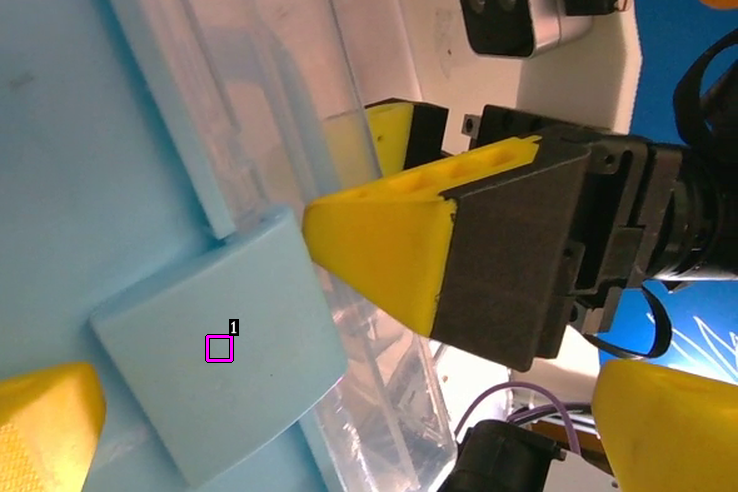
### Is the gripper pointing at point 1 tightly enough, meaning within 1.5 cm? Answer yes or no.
no

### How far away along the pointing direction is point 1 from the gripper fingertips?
1.8 cm

